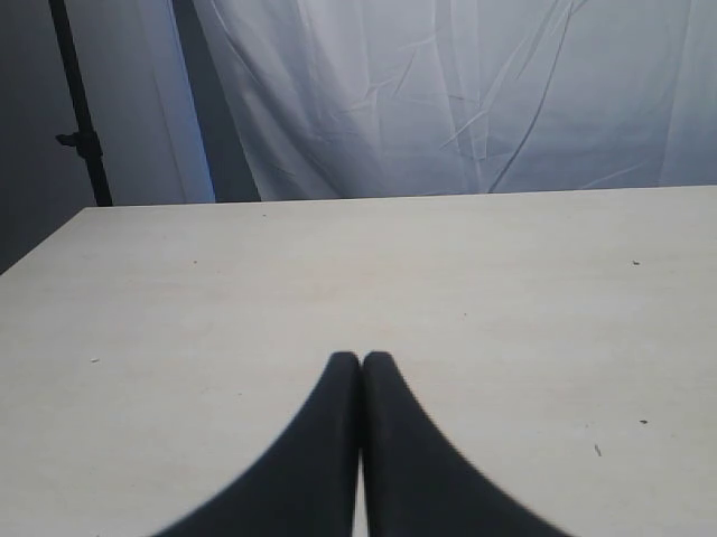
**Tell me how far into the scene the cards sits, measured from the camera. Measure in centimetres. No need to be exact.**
Not in the image

**When you look at this photo, can you tell me which of the two, the spot at <220, 228> or the spot at <398, 391>, is positioned farther away from the camera that took it?**
The spot at <220, 228>

**What's the depth of the spot at <641, 134> in this frame in centimetres? No need to be exact.**
79 centimeters

**How much distance separates the camera from the dark stand pole in centimetres? No need to be exact.**
74 centimeters

